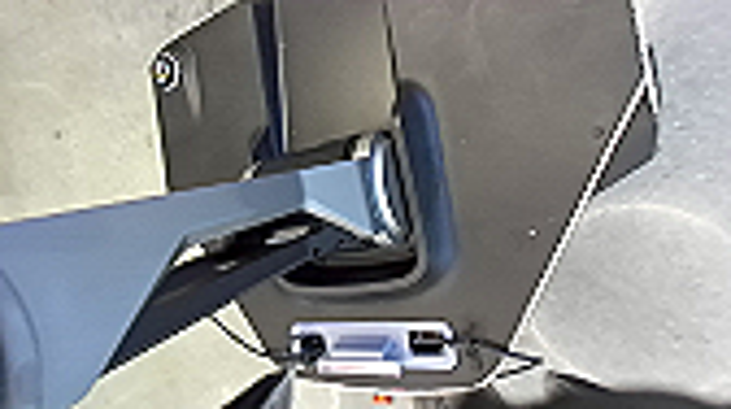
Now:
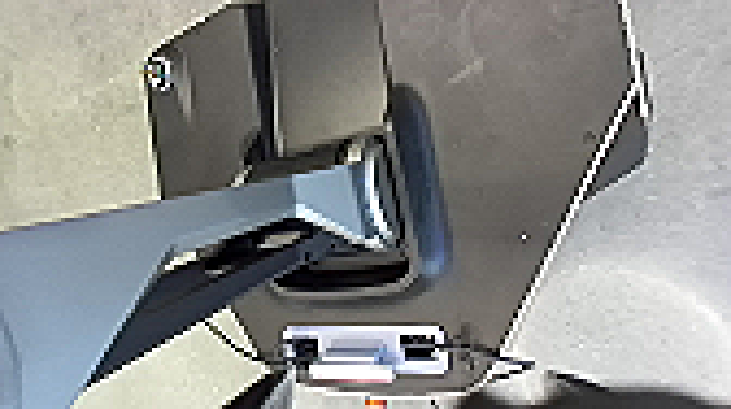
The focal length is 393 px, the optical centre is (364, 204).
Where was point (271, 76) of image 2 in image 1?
[279, 72]
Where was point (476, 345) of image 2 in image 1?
[484, 341]
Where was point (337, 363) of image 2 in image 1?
[344, 358]
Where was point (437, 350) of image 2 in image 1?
[445, 345]
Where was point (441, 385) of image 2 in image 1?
[450, 380]
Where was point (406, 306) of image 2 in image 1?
[413, 302]
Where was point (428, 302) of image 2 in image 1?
[435, 298]
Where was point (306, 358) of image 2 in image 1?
[314, 354]
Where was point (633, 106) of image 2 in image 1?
[641, 103]
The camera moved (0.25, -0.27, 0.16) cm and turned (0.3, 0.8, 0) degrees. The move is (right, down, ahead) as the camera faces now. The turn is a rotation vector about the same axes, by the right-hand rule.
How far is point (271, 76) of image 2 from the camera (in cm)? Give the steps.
Same point in image 1: (279, 72)
Lens distortion: small
Without the rotation = (279, 72) rotated by (-0.3, -0.8, 0) degrees = (273, 74)
Parallax in x = 273 - 271 = 2 px, too small to triangulate
Estimated depth ≈ 56.1 cm
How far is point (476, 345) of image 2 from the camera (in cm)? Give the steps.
Same point in image 1: (484, 341)
Lens distortion: small
Without the rotation = (484, 341) rotated by (-0.3, -0.8, 0) degrees = (478, 343)
Parallax in x = 478 - 476 = 2 px, too small to triangulate
Estimated depth ≈ 41.1 cm
